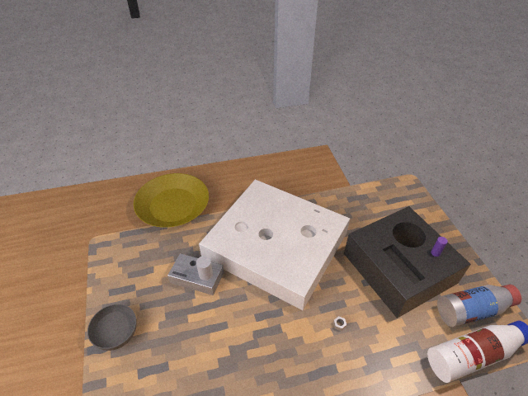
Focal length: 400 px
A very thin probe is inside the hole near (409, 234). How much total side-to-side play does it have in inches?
2.0
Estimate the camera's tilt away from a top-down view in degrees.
44
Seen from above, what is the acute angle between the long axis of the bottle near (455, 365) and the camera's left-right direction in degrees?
19
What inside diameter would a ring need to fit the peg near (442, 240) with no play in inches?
0.5
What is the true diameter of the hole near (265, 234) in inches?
0.9
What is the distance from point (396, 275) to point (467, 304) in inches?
3.9
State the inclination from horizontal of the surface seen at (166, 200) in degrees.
0
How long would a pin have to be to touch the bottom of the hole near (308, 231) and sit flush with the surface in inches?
0.5
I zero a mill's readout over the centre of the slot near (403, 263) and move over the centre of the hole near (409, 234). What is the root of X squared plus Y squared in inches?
2.3
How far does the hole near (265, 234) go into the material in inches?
0.7
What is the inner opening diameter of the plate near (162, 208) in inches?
5.1
